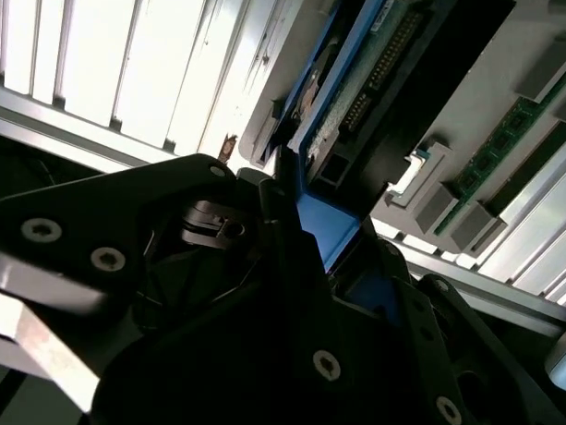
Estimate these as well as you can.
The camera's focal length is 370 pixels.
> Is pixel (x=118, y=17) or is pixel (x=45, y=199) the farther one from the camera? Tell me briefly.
Of pixel (x=118, y=17) and pixel (x=45, y=199), the one sitting further away is pixel (x=118, y=17).
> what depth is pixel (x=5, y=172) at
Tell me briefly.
Pixel (x=5, y=172) appears at a camera distance of 116.9 cm.
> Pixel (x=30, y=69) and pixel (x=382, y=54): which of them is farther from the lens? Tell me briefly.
Of pixel (x=30, y=69) and pixel (x=382, y=54), the one sitting further away is pixel (x=30, y=69).
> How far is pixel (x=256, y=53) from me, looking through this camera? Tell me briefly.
Pixel (x=256, y=53) appears at a camera distance of 23.9 cm.
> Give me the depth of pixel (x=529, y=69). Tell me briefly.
The camera is separated from pixel (x=529, y=69) by 23.3 cm.
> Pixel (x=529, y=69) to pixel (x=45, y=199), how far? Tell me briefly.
Between pixel (x=529, y=69) and pixel (x=45, y=199), the distance is 27.6 cm.
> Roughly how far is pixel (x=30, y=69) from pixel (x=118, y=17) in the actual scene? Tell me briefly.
Between pixel (x=30, y=69) and pixel (x=118, y=17), the distance is 7.3 cm.
